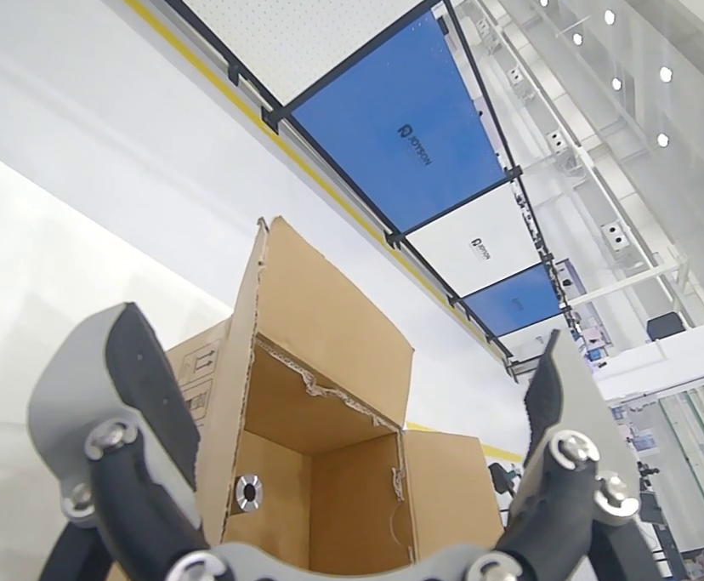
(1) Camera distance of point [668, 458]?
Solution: 676cm.
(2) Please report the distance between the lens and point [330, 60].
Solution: 220cm.
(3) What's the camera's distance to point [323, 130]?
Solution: 253cm.
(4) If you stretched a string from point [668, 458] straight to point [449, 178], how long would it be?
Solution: 724cm.
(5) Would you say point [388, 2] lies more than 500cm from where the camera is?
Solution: No.
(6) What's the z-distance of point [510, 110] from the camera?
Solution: 736cm.
